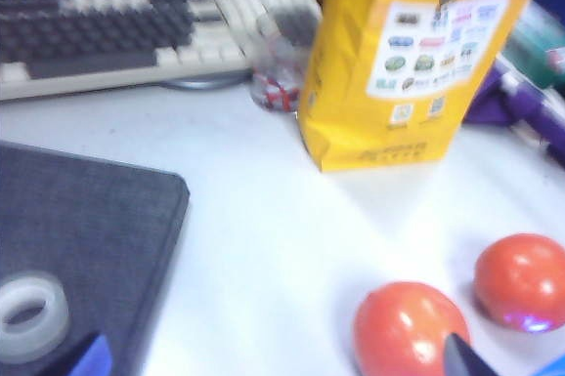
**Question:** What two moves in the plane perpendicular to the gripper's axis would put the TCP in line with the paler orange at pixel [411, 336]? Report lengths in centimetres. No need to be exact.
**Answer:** right 7; down 14

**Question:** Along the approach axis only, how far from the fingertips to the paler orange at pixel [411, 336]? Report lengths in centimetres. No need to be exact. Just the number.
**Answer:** 12

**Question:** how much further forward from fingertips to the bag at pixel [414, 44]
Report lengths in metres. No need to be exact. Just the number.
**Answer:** 0.29

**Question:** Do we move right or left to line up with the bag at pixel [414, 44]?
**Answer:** right

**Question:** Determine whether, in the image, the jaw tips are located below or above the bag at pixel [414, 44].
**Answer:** below

